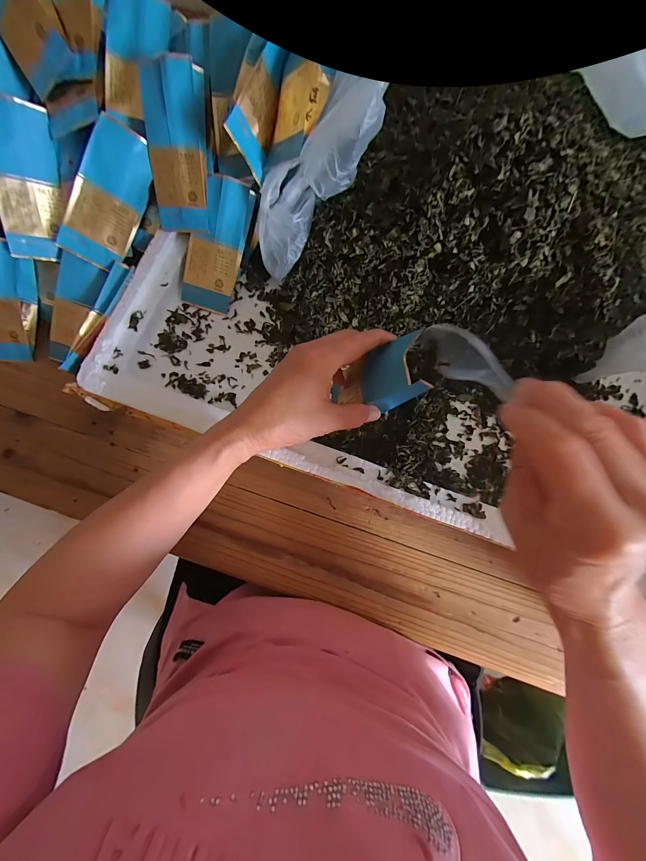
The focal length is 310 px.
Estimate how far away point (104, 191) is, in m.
0.308
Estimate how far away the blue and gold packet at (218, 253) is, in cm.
33.7
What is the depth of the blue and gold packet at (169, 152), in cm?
30.4
